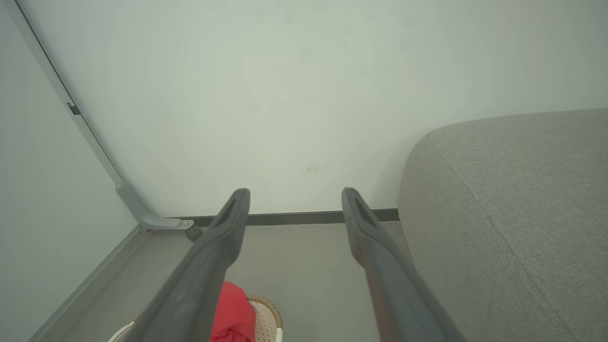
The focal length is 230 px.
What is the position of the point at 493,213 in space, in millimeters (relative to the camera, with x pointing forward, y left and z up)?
(265, -221, -29)

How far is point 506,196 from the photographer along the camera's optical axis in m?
0.27

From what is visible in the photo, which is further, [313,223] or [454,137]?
[313,223]

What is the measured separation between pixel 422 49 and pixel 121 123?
0.80 m

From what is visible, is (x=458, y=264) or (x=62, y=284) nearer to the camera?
(x=458, y=264)

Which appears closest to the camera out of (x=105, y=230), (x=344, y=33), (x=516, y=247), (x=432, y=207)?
(x=516, y=247)

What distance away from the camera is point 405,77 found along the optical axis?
19.24 inches

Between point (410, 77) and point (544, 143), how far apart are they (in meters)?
0.27

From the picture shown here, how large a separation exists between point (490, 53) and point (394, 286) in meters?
0.59

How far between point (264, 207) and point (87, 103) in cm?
58.6

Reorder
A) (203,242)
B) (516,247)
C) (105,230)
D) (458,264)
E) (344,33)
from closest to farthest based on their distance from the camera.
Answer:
(203,242), (516,247), (458,264), (344,33), (105,230)

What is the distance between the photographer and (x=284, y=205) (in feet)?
2.43

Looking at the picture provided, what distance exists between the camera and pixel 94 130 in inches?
26.17

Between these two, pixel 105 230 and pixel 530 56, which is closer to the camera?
pixel 530 56

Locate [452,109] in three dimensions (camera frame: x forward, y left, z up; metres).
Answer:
(0.510, -0.329, 0.178)

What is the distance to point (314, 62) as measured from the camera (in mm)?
498

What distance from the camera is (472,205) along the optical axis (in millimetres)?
293

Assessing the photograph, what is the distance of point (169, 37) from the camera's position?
1.658 ft

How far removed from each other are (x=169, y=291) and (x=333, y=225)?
0.70 m

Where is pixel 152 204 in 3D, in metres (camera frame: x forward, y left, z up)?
(0.817, 0.553, -0.055)

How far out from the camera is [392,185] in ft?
2.12

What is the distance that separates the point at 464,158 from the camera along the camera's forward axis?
356 millimetres

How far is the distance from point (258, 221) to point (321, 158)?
0.33m
